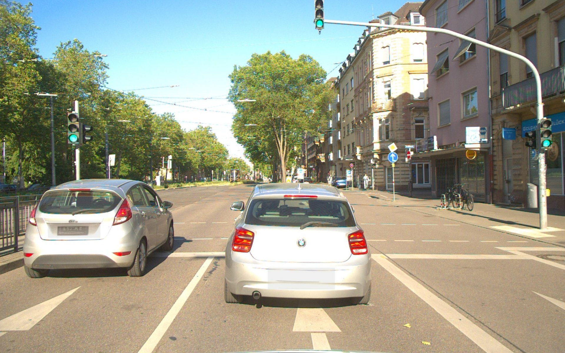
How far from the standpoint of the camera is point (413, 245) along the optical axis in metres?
10.7

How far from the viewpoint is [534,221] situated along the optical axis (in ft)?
50.9

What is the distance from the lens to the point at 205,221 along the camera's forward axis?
15831 mm

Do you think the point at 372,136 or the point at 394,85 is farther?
the point at 372,136

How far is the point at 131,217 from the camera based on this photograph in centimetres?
680

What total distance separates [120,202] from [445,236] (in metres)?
8.77

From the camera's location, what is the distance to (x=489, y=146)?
24.7m

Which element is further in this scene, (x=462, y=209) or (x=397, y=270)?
(x=462, y=209)

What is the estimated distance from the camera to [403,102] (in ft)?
157

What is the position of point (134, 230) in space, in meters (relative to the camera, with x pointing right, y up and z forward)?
(-2.22, -0.78, 6.92)

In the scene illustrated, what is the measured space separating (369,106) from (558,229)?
1568 inches

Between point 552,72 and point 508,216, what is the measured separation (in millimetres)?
5611

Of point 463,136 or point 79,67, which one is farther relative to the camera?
point 79,67

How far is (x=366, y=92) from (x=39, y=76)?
1293 inches

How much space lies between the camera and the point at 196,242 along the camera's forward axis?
1094 centimetres

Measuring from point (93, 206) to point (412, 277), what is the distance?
5.31 metres

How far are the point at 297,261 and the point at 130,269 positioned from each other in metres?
2.96

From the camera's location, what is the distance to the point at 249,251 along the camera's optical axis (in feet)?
17.1

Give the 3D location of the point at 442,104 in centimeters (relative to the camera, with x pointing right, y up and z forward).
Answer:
(1038, 441, 3172)

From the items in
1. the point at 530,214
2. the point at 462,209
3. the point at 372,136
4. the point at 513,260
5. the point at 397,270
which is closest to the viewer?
the point at 397,270

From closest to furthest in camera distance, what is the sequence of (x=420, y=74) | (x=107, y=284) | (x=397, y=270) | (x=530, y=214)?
(x=107, y=284), (x=397, y=270), (x=530, y=214), (x=420, y=74)

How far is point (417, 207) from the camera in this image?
2320cm

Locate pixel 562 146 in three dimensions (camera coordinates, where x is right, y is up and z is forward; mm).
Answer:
(11002, 1050, 18979)
